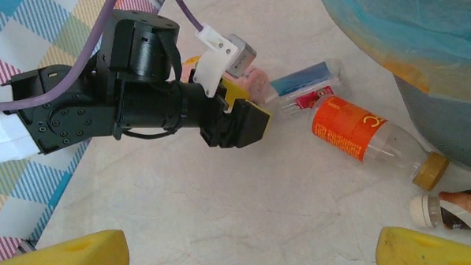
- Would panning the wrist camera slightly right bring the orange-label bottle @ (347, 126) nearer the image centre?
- yes
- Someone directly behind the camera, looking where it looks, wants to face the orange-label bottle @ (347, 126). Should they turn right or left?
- right
